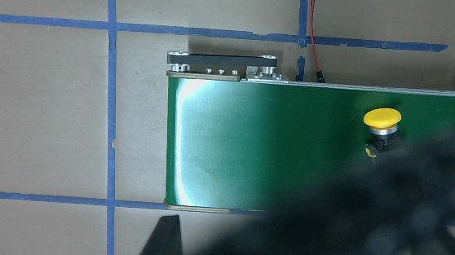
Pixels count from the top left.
How far away is the yellow button from the hand's fingertips? Measure in millimetres. 280
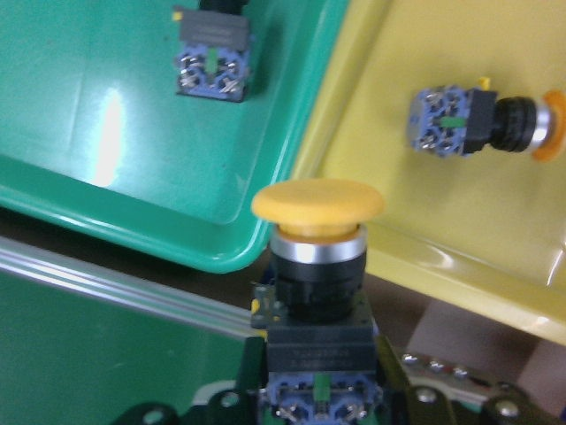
How far away is the yellow button seen at column 311, row 207 from the hand's fingertips? Measure in millimetres. 69
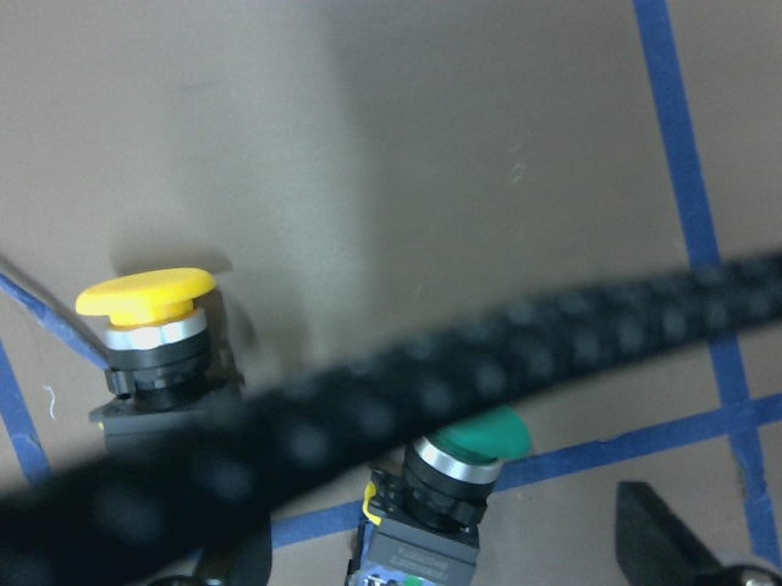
How far away is the yellow button seen at column 150, row 298 from the hand's fingertips? Measure in millimetres. 101
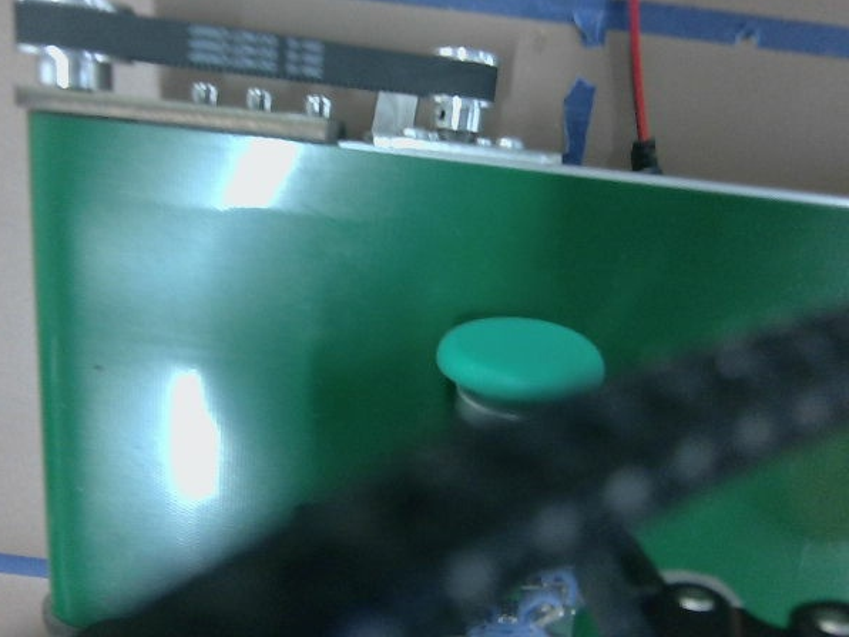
How far away is the green button from the hand's fingertips? Measure in millimetres. 45
